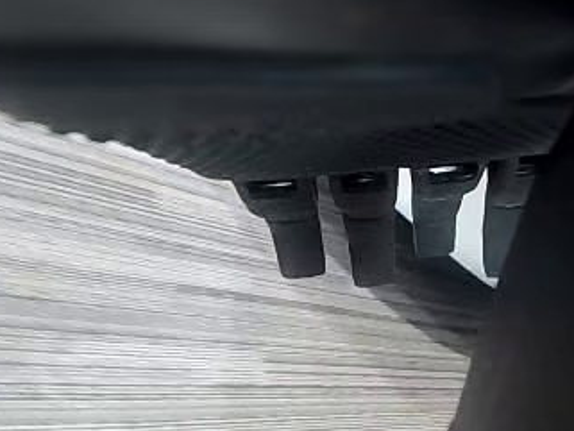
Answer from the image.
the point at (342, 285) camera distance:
71 cm
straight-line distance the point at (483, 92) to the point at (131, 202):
57 cm
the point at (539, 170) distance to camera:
7 cm
